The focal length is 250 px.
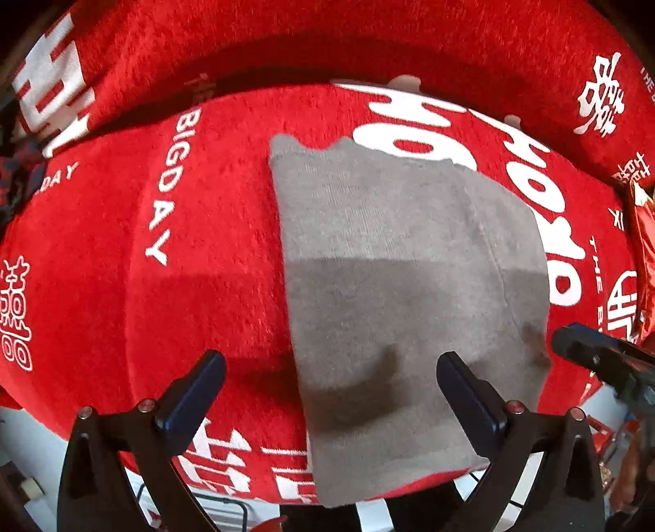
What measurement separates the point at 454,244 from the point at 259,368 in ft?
0.592

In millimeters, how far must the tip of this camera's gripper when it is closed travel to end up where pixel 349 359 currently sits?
40

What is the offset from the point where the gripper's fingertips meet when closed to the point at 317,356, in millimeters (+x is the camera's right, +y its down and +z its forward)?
(-6, 19, 33)

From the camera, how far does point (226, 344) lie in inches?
7.29

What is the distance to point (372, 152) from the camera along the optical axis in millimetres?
200

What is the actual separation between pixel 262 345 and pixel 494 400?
162mm

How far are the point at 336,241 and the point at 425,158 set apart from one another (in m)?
0.146

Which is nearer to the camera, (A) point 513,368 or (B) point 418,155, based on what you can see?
(A) point 513,368

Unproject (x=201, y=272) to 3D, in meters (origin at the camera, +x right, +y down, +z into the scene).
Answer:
(-0.107, -0.003, 0.196)

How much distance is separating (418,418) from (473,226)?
156mm

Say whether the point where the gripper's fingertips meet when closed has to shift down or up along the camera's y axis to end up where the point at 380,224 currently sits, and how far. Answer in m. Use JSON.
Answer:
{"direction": "up", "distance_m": 0.073}

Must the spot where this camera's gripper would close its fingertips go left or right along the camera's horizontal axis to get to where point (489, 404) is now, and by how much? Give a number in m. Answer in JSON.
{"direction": "right", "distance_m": 0.056}

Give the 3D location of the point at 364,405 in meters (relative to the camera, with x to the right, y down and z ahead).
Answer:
(0.026, 0.088, 0.155)

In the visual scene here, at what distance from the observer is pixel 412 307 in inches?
6.52

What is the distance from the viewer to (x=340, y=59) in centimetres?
21.2

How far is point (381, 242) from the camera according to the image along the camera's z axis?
6.95 inches

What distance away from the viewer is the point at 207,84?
0.719ft

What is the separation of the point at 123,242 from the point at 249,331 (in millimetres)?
184

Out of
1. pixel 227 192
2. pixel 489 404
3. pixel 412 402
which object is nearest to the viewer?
pixel 489 404

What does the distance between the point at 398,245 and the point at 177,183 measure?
22.5cm

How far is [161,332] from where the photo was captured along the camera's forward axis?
0.622 feet

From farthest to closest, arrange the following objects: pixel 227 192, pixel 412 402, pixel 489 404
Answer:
pixel 227 192 → pixel 412 402 → pixel 489 404

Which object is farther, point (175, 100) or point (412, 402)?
point (175, 100)

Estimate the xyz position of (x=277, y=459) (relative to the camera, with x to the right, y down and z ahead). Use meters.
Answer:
(-0.042, 0.159, 0.174)

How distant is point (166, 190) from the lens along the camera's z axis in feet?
0.715

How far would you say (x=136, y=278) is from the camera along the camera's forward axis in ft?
0.664
